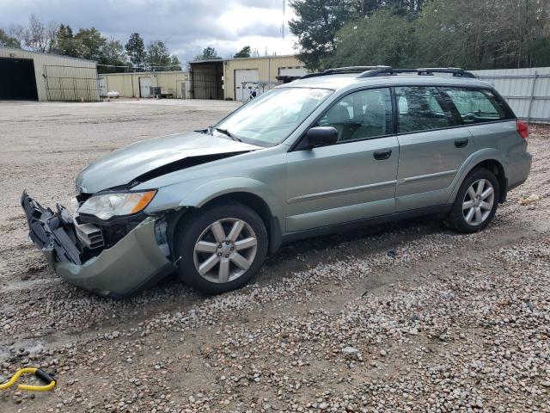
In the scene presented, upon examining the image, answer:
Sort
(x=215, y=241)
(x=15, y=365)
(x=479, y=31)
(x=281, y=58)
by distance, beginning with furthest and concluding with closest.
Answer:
(x=281, y=58), (x=479, y=31), (x=215, y=241), (x=15, y=365)

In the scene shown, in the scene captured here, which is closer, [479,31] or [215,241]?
[215,241]

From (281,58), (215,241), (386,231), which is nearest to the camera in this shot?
(215,241)

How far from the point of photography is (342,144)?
13.5 feet

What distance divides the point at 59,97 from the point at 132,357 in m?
48.7

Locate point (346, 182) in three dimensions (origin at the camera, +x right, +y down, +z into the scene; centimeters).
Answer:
(66, -22, 412)

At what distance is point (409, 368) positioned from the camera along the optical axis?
279 cm

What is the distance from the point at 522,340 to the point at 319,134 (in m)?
2.13

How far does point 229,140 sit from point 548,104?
16312mm

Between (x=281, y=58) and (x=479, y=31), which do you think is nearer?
(x=479, y=31)

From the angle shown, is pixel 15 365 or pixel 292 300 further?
pixel 292 300

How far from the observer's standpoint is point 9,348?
9.71 feet

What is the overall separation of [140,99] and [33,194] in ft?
170

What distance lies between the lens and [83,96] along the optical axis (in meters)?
47.0

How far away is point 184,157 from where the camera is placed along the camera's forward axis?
3.58 metres

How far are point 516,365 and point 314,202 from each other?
195cm

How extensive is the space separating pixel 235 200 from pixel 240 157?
348 mm

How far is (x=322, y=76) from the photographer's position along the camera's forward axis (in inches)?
202

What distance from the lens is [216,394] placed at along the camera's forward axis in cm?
256

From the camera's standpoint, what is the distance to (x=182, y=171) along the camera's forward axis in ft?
11.4

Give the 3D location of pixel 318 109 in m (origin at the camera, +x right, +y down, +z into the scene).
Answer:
(0.39, -0.87, 4.05)

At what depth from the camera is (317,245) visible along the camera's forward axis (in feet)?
15.5

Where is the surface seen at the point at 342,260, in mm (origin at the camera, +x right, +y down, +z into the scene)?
(657, 523, 4379)
